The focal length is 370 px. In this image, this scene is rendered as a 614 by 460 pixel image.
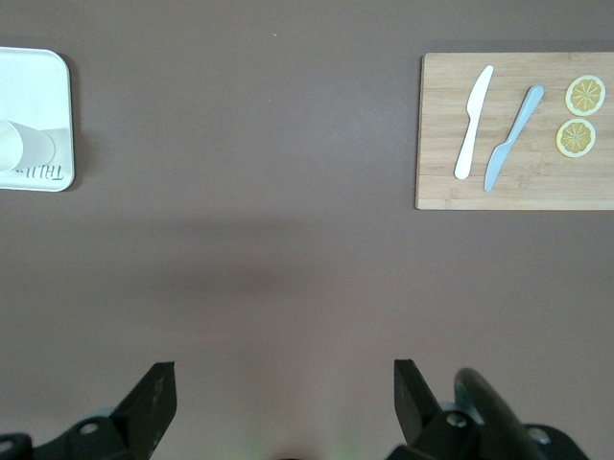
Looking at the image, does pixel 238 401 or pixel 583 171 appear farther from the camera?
pixel 238 401

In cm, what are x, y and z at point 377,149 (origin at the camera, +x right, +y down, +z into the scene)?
(11.0, -13.1, 59.6)

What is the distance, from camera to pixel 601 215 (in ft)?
1.985

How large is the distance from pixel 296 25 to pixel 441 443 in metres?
0.604

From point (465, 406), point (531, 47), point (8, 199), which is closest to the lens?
point (465, 406)

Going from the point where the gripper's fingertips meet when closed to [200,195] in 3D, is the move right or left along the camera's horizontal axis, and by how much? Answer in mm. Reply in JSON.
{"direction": "left", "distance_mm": 169}

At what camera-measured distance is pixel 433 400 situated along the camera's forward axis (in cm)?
11.5

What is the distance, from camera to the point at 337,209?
2.011 feet

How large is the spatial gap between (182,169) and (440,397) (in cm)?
60.2

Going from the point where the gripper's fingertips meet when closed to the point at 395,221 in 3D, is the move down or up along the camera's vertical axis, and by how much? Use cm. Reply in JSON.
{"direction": "up", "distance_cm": 7.6}

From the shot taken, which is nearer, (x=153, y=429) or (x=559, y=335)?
(x=153, y=429)

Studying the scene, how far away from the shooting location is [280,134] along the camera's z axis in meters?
0.595

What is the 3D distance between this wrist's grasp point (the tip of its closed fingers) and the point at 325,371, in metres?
0.534

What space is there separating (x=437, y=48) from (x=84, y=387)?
84.2 cm

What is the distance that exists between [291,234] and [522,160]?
387 millimetres

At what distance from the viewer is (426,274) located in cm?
62.8

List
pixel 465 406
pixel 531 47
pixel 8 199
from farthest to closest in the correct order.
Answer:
pixel 8 199
pixel 531 47
pixel 465 406

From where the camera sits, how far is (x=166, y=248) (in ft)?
2.063

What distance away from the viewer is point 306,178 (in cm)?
60.6

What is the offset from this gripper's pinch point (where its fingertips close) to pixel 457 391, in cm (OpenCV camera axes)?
(5.7, -1.0, -4.9)

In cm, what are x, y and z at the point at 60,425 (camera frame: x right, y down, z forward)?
(-46.4, 36.4, 68.8)

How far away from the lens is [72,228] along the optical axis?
0.626 metres

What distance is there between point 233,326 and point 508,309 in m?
0.478

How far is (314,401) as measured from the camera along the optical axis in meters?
0.671

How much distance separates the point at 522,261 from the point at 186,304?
578 millimetres

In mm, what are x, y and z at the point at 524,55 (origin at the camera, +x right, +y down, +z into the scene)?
(326, -268, 557)

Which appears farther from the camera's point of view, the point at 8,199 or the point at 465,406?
the point at 8,199
